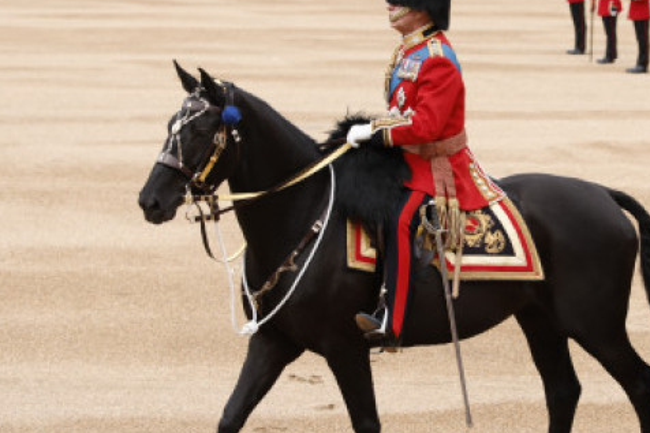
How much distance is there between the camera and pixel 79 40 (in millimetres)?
24854

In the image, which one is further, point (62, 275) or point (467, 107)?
point (467, 107)

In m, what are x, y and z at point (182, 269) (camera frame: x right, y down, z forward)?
(-0.81, 0.30, 11.63)

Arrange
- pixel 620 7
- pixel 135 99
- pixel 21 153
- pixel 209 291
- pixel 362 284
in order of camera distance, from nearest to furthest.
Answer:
pixel 362 284, pixel 209 291, pixel 21 153, pixel 135 99, pixel 620 7

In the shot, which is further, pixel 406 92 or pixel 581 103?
pixel 581 103

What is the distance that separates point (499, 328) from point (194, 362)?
1690 millimetres

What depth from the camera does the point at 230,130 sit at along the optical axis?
689 cm

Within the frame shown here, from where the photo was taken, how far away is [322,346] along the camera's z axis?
22.9 ft

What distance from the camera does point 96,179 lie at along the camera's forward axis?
14.6 metres

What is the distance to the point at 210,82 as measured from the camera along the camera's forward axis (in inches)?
265

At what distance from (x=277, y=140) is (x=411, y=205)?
0.51 meters

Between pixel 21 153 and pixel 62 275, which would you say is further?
pixel 21 153

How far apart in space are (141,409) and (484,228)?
86.4 inches

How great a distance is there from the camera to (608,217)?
283 inches

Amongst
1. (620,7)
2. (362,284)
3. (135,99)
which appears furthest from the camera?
(620,7)

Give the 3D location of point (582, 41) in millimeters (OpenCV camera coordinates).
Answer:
(3043, -2067, 23845)

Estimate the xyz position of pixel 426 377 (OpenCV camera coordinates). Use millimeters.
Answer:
(463, 733, 9234)

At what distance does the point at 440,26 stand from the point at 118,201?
6770 mm

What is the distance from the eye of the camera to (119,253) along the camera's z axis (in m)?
12.0

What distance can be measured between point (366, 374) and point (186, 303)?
3797mm

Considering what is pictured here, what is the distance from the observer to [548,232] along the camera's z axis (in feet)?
23.5

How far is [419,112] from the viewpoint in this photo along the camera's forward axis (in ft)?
22.9

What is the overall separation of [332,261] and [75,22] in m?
20.7
